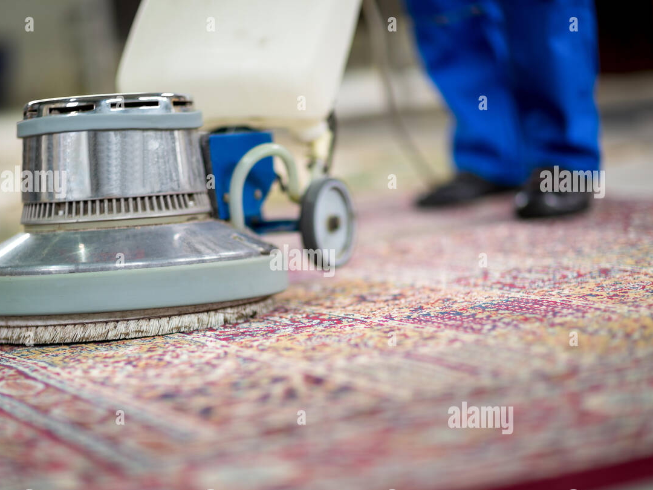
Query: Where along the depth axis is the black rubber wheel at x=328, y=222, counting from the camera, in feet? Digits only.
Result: 6.3
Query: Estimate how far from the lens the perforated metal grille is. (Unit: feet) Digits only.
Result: 5.6
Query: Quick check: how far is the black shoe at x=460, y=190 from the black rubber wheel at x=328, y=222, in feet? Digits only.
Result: 3.1
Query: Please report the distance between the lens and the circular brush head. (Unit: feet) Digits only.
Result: 5.5
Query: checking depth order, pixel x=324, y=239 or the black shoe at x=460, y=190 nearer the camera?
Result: pixel x=324, y=239
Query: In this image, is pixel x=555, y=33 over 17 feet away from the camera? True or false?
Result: false
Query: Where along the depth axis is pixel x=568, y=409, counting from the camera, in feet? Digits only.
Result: 4.2
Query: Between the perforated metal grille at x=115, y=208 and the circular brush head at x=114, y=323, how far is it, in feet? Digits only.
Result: 0.5
